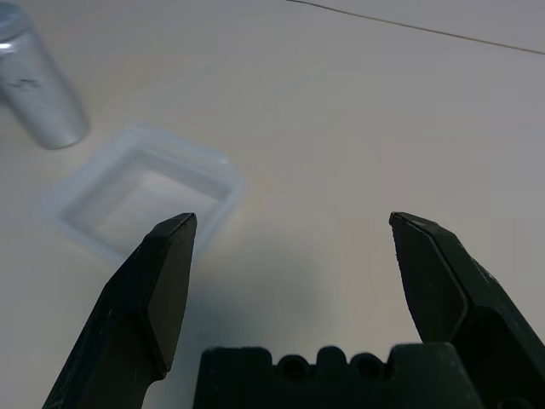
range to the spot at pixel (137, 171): 30.7 centimeters.
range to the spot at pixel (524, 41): 40.1 centimeters.
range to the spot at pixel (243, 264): 24.3 centimeters.
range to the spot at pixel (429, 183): 27.7 centimeters.
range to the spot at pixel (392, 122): 32.8 centimeters.
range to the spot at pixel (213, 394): 5.7 centimeters.
